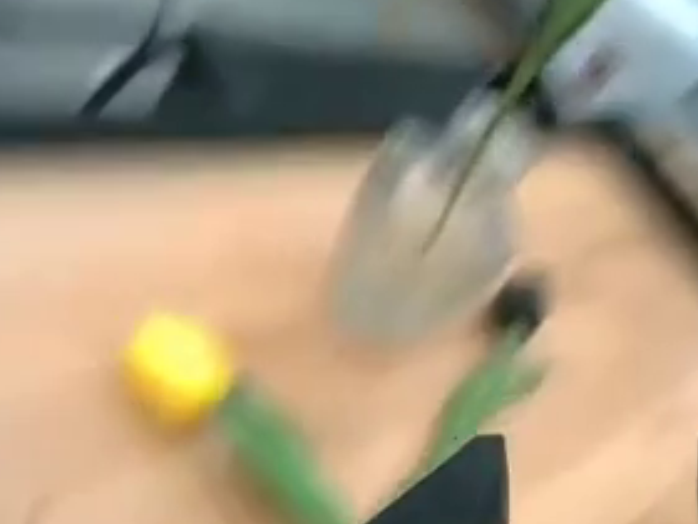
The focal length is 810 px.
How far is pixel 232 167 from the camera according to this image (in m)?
0.48

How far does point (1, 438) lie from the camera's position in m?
0.32

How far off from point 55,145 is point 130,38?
1642mm

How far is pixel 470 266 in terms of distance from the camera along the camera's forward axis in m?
0.40

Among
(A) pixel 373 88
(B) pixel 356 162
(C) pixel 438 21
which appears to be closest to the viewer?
(B) pixel 356 162

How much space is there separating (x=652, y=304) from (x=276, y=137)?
0.31 metres

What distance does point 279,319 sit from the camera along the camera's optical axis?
41.8cm

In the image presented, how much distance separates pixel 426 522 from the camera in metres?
0.07

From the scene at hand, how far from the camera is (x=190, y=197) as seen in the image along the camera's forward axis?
446 millimetres

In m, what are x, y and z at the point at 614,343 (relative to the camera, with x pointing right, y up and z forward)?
(0.186, -0.057, 0.542)

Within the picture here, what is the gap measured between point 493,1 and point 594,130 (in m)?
2.56

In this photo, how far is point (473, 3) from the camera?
9.880ft

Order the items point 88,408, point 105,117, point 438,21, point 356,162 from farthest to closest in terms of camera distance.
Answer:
point 438,21 → point 356,162 → point 105,117 → point 88,408

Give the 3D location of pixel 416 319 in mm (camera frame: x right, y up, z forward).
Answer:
(37, -31, 435)

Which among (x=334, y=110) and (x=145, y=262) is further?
(x=334, y=110)

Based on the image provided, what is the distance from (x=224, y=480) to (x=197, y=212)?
153 mm

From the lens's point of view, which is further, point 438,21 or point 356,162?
point 438,21

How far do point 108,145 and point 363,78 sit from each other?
0.77 meters

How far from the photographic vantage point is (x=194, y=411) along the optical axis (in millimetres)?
346

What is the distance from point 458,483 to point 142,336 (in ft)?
0.92

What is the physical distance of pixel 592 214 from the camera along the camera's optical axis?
650 mm

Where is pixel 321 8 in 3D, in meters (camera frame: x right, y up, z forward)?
(-0.064, 0.731, 2.478)

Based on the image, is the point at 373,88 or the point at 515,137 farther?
the point at 373,88
